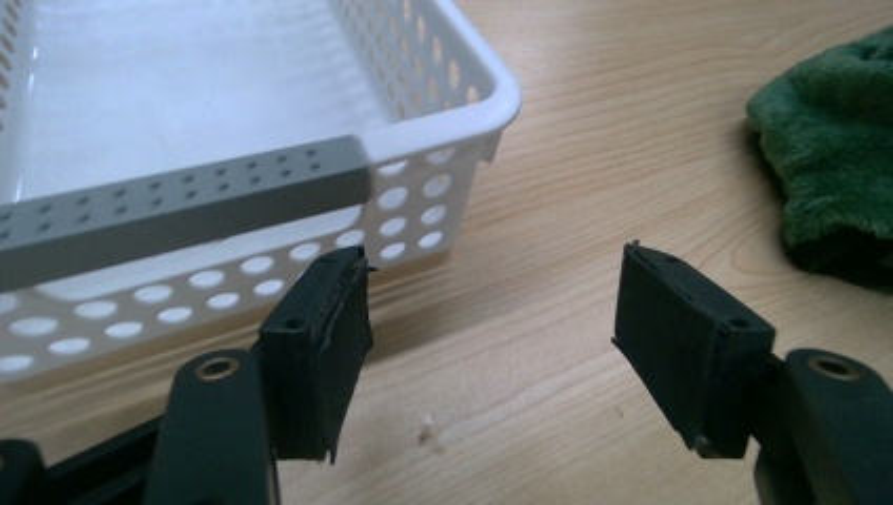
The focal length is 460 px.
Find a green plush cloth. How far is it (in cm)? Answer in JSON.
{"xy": [820, 112], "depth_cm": 19.5}
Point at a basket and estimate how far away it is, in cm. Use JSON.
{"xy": [241, 135], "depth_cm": 20.7}
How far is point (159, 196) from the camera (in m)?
0.091
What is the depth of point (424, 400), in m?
0.146
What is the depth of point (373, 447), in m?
0.138
